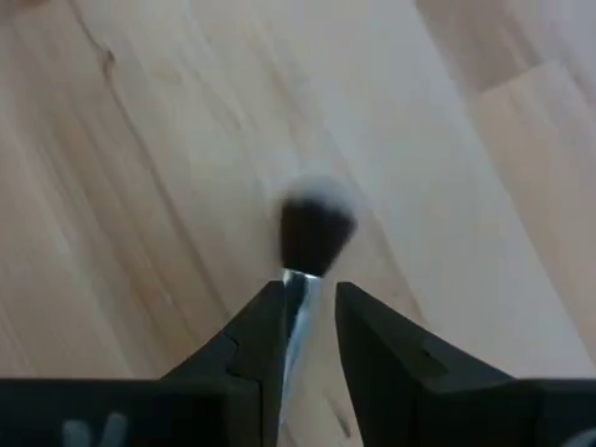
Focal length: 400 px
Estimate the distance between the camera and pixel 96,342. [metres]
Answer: 0.115
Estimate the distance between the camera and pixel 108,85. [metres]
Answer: 0.118
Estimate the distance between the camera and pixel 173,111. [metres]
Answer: 0.121
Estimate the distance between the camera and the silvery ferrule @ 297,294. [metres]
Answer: 0.124
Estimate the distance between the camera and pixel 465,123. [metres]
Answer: 0.133
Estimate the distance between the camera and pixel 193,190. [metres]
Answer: 0.121
